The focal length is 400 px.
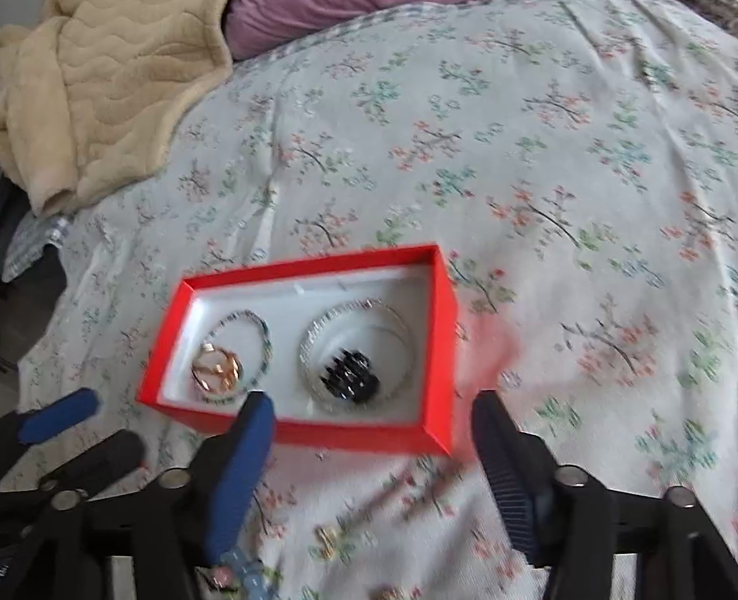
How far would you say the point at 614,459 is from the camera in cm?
15.0

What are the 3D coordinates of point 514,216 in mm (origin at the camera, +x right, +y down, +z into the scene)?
(94, -54, 242)

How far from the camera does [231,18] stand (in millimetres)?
508

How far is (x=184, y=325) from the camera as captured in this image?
251 millimetres

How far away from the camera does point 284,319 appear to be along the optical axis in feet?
0.756

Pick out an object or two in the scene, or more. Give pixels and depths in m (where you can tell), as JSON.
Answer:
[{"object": "black toothed hair clip", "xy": [351, 371], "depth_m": 0.183}, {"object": "sparkly silver bangle", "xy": [315, 351]}, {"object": "shallow rectangular red cardboard box", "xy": [322, 433], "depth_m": 0.178}, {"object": "thin beaded bracelet", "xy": [260, 335]}]

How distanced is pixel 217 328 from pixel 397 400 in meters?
0.133

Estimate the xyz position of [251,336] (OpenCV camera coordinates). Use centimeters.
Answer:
(-7.1, 2.2, 23.4)

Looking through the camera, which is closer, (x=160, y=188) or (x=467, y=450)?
(x=467, y=450)

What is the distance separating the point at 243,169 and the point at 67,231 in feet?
1.828

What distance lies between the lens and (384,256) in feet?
0.674

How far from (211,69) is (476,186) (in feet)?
1.730

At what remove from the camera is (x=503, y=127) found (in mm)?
282

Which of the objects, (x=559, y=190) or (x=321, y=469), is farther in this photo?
(x=559, y=190)

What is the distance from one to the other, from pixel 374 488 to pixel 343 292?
0.108m

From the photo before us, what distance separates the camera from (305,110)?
36.0 centimetres

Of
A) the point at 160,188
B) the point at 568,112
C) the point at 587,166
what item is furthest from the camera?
the point at 160,188

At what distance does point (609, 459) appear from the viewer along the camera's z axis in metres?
0.150
